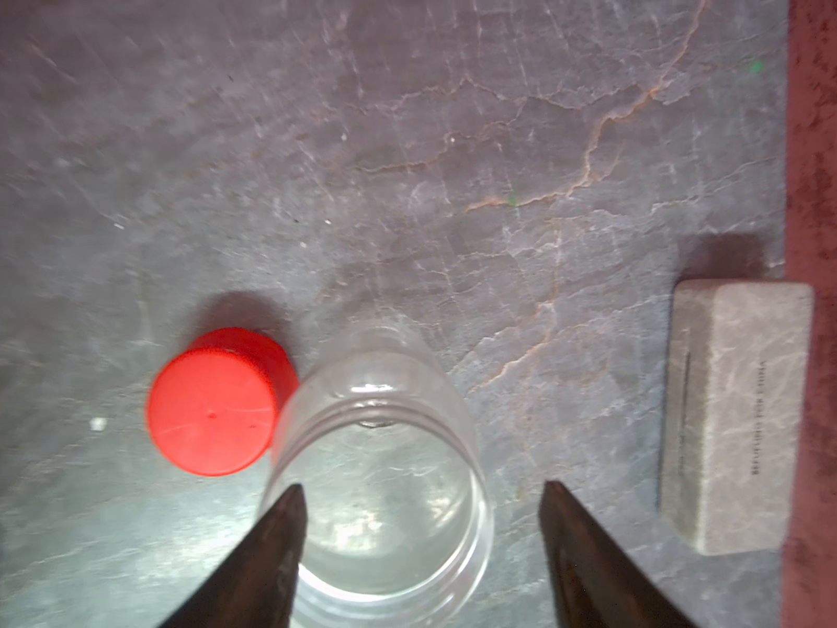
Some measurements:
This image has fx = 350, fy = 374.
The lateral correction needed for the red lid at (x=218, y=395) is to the left.
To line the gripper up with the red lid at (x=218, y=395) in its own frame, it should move 103 millimeters to the left and 29 millimeters down.
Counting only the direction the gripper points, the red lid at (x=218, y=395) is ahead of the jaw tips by 77 millimeters.
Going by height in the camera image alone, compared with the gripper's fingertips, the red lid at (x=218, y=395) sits higher.
